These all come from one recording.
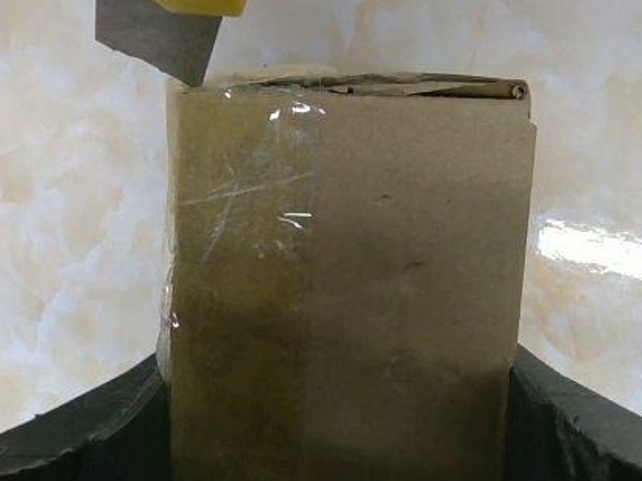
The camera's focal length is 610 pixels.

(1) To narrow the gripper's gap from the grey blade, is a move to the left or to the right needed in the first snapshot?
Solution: left
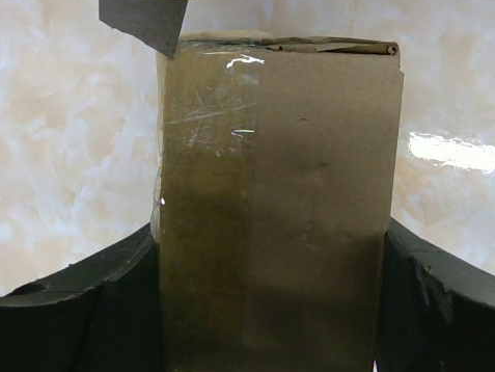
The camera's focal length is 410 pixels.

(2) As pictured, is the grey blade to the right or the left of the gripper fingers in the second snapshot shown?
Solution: left
